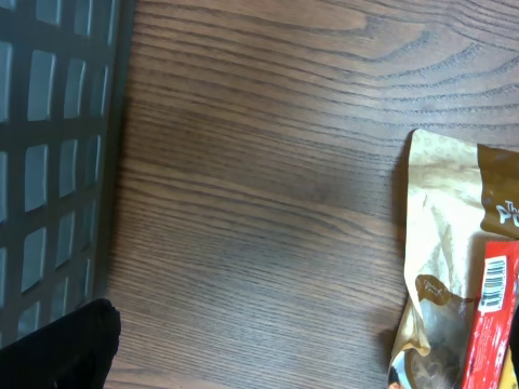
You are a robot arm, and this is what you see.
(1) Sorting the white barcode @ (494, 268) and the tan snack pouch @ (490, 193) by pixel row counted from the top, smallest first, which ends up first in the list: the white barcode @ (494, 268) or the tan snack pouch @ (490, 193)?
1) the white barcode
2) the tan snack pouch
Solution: 2
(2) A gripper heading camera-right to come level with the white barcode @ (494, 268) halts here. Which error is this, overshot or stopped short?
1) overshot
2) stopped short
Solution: 2
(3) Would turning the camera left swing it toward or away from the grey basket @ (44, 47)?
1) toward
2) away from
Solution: 1
